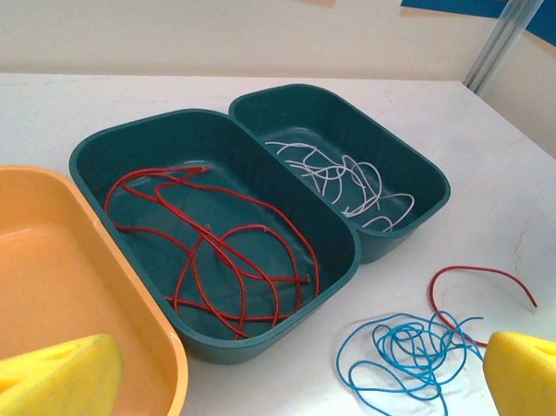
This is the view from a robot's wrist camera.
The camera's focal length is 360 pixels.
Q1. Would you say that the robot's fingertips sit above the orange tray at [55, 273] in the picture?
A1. No.

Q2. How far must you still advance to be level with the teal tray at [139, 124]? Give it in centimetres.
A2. Approx. 27.4 cm.

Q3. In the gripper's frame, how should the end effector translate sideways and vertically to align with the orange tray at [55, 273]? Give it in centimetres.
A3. It's 19.5 cm to the left and 9.4 cm down in the gripper's frame.

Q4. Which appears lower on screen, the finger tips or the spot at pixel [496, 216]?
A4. The finger tips are lower in the image.

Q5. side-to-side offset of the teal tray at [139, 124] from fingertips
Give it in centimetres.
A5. Estimate: 15.2 cm to the left.

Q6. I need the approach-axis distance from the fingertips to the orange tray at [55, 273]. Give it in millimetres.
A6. 170 mm.

